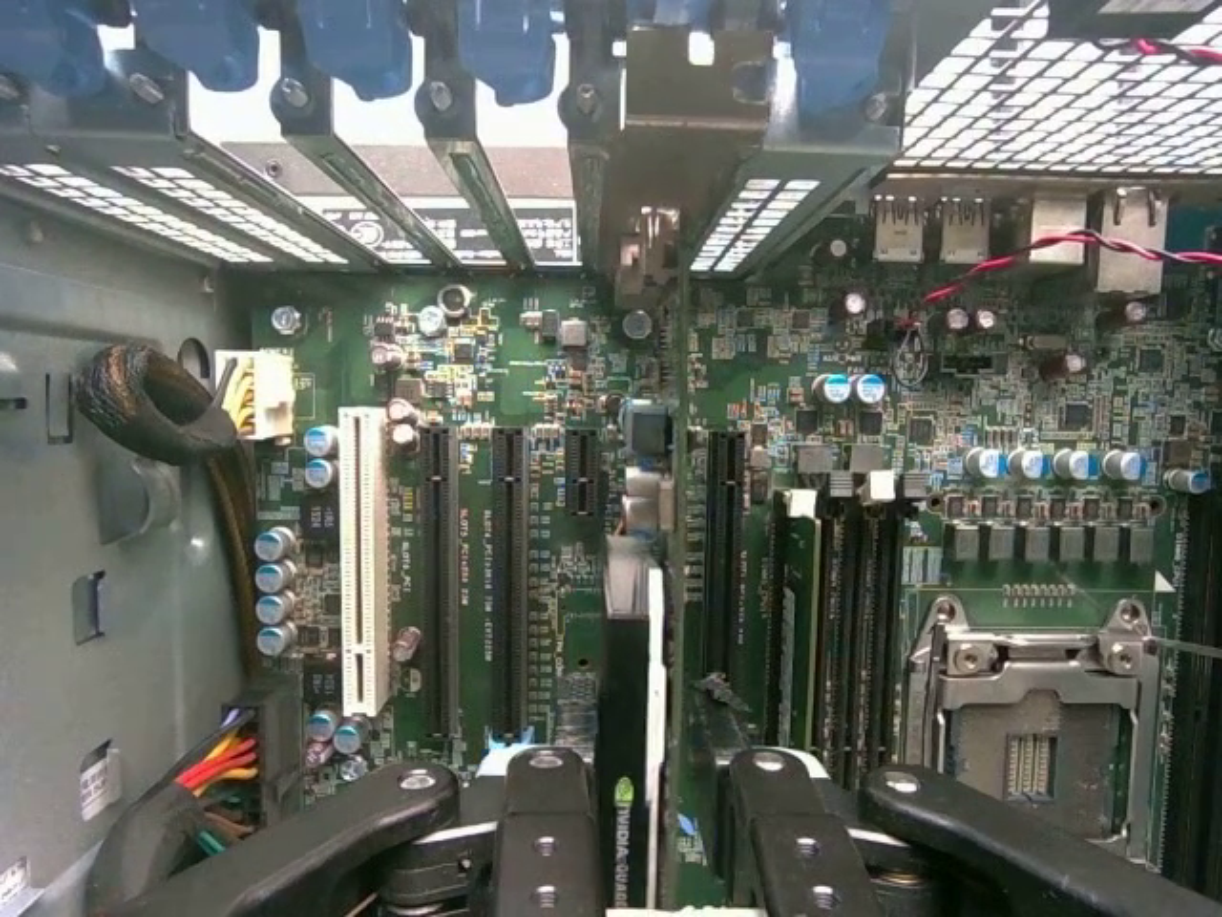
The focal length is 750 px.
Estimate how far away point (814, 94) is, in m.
0.100
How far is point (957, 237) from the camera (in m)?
0.200
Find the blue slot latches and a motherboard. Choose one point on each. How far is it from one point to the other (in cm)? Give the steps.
Blue slot latches: pixel (382, 37), depth: about 9.3 cm
Motherboard: pixel (514, 362), depth: about 21.6 cm
Gap in the image plane: about 2.4 cm
Depth gap = 21.6 - 9.3 = 12.3 cm
Straight-line distance = sqrt(gap in the image plane^2 + depth gap^2) = sqrt(2.4^2 + 12.3^2) = 12.5 cm
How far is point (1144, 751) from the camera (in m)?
0.225
